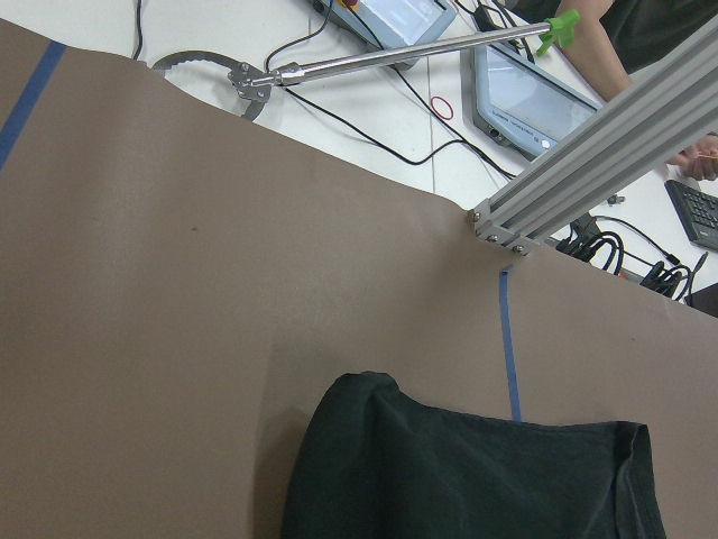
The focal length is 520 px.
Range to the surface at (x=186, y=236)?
The surface at (x=186, y=236) sits about 0.347 m away.
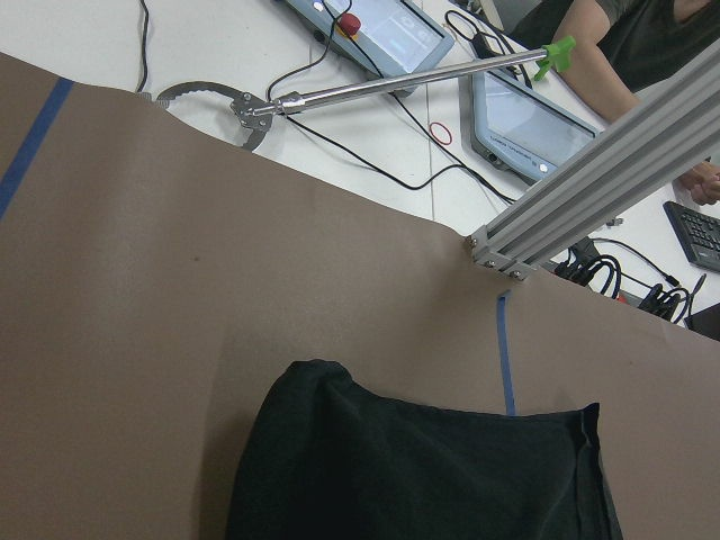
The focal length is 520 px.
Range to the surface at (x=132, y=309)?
The surface at (x=132, y=309) sits about 0.323 m away.
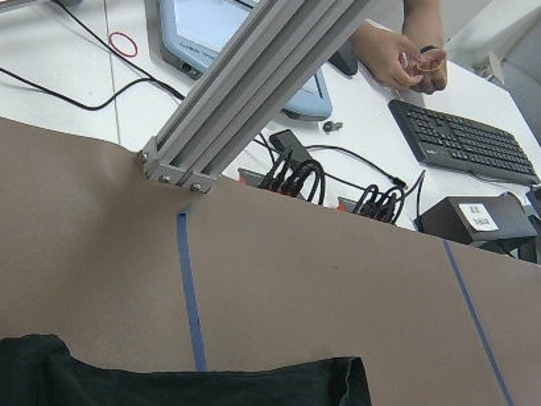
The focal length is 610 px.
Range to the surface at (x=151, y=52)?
The surface at (x=151, y=52) sits about 0.831 m away.
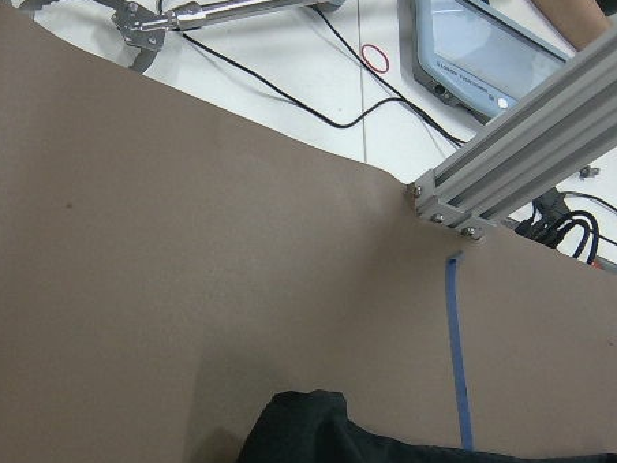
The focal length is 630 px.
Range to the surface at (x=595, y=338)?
The surface at (x=595, y=338) sits about 0.553 m away.
